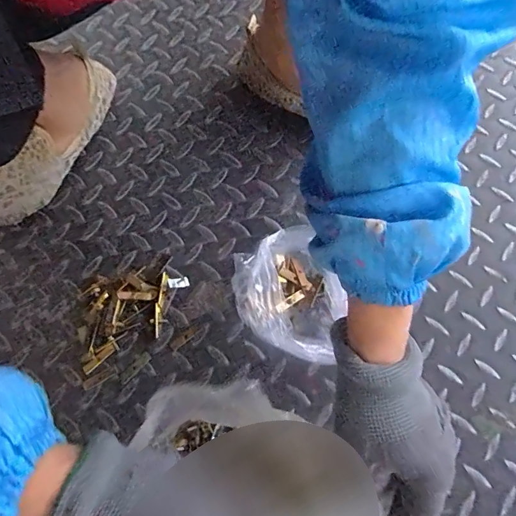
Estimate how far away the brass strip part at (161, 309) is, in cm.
45.3
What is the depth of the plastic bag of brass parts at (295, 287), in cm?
42.5
